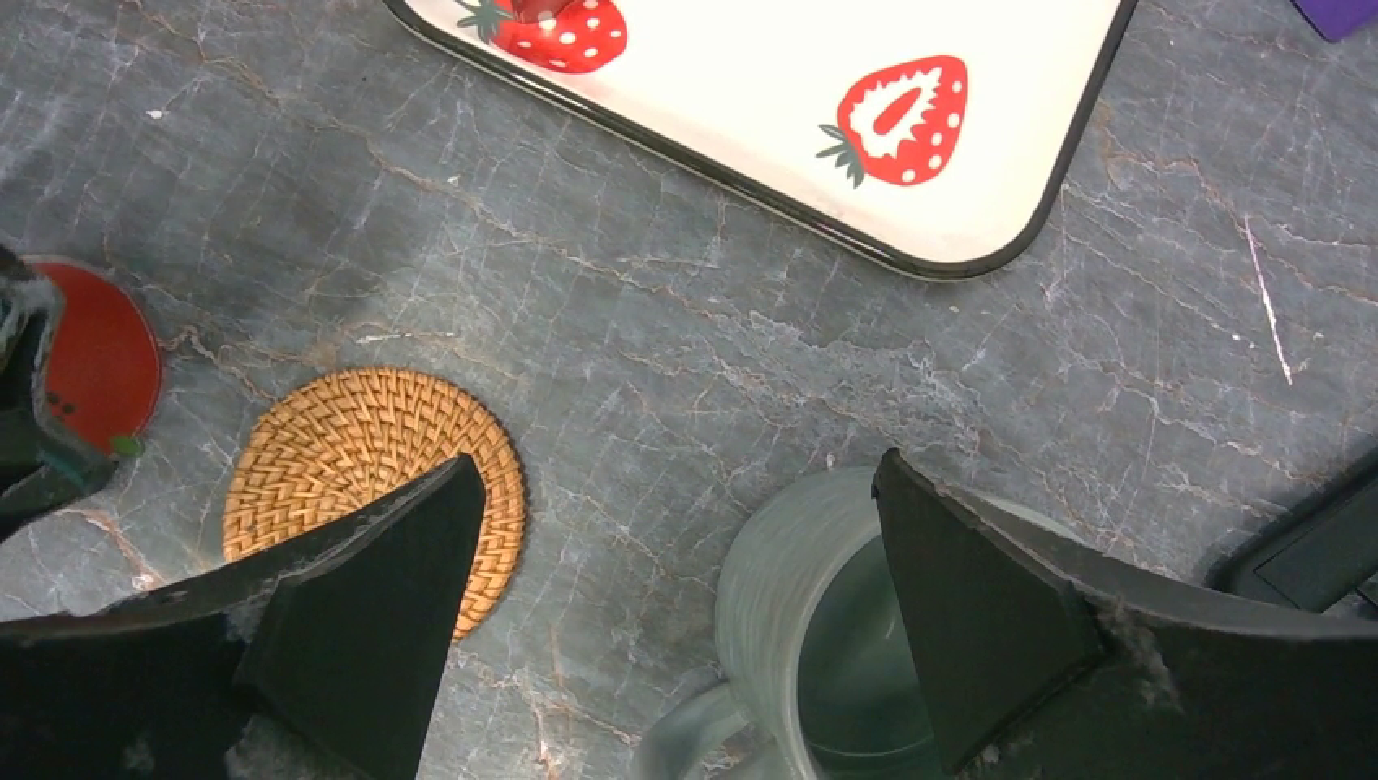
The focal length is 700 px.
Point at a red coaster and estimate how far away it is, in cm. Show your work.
Location: (103, 364)
Endpoints: (89, 271), (113, 450)
Apparent size = sqrt((113 - 89)^2 + (450 - 271)^2) = 181 px
Physical size: about 6.2 cm
Depth = focal length * physical size / apparent size = 700 * 6.2 / 181 = 24.0 cm
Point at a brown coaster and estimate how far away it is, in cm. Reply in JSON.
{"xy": [371, 426], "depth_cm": 23.6}
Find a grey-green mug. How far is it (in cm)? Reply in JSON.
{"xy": [819, 683], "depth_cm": 24.0}
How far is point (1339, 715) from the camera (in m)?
0.049
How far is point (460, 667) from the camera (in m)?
0.235
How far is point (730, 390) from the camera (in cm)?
25.3
